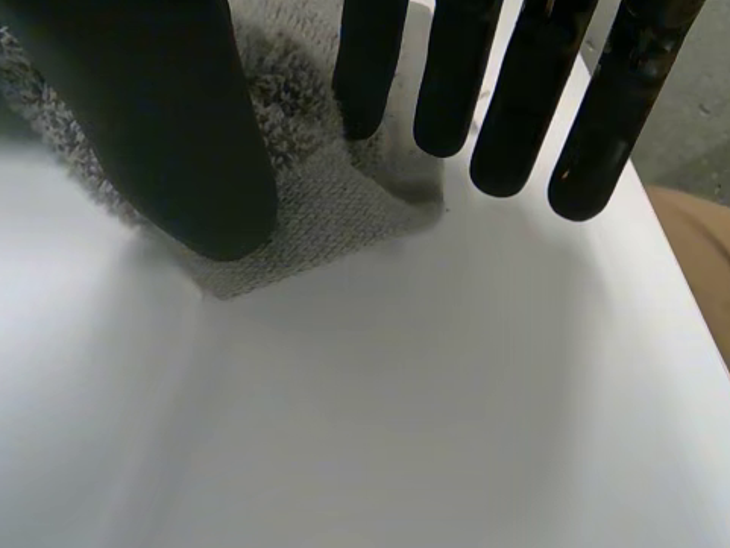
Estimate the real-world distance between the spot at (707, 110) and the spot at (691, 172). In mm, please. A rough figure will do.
93 millimeters
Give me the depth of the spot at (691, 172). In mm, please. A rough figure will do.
775 millimeters
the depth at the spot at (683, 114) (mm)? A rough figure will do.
718 millimeters
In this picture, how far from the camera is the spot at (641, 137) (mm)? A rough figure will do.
748 millimeters
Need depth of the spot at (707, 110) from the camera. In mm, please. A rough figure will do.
712 millimeters
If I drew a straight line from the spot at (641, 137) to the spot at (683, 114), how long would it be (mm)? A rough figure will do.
55 millimeters
